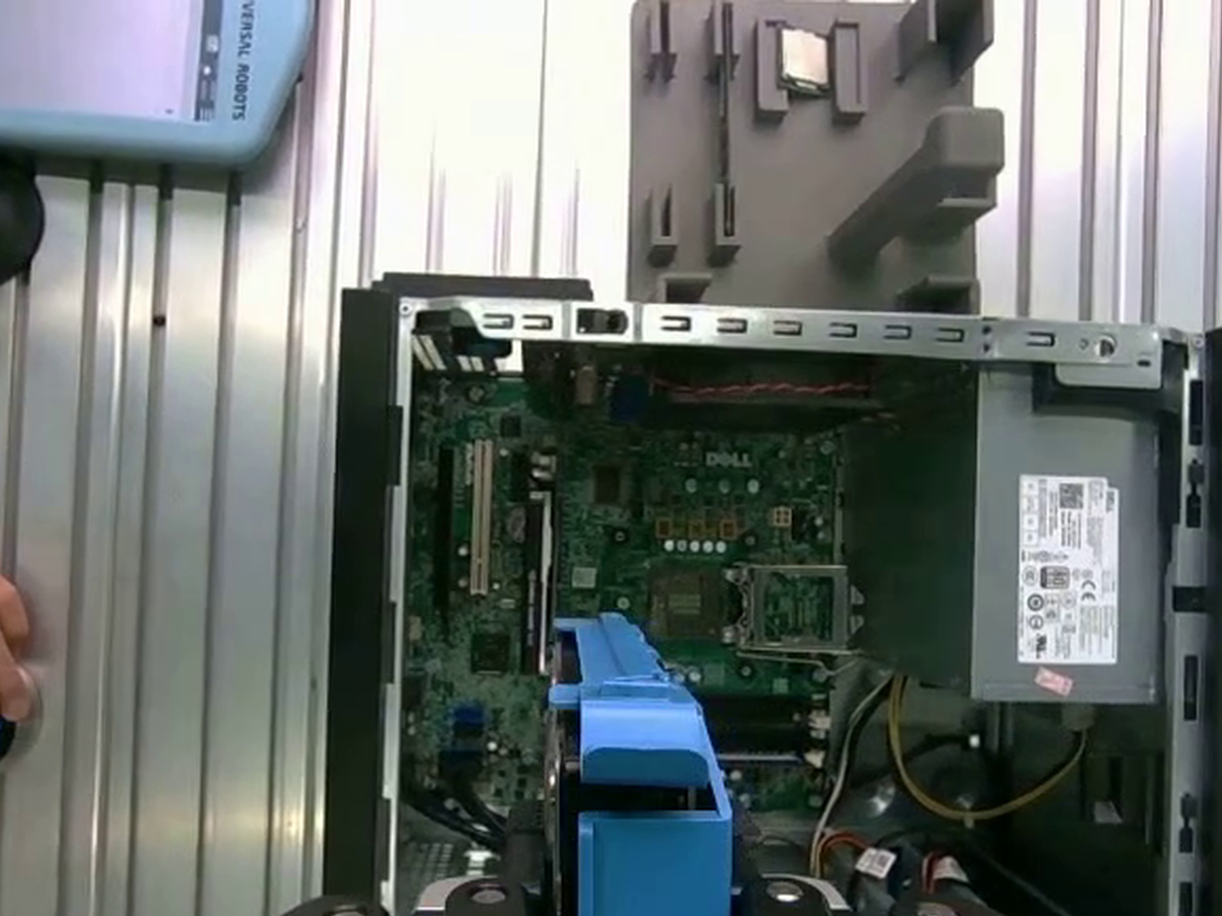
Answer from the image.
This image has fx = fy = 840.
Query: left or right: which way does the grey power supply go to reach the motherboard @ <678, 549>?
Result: left
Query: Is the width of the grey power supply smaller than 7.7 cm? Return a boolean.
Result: false
